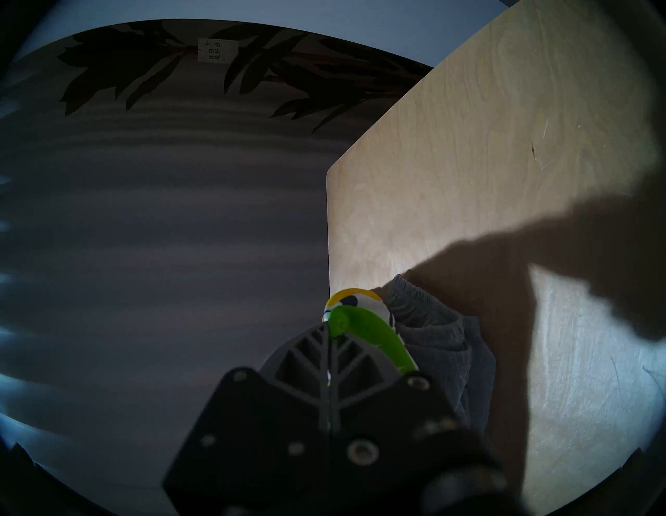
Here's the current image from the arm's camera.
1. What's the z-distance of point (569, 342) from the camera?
around 127 millimeters
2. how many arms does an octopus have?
an octopus has eight arms.
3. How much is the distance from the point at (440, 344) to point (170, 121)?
around 1127 millimeters
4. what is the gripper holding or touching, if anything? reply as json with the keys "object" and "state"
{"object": "bright green curved item", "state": "at the fingertips, seems to be held or touched"}
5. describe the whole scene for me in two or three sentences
a dark robot gripper reaches in from the bottom of the view, near a bright green item and a crumpled grey cloth at the edge of a light wooden surface. a big shadow falls across the wood on the right. the left side is a dim grey area with dark leaf shapes and a small white tag near the top.
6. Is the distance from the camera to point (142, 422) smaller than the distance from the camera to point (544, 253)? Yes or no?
no
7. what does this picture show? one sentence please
it's a wrist camera view of a dark gripper by the edge of a pale wooden surface, with a grey cloth and a bright green item close to its fingers.
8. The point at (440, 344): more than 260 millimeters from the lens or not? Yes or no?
no
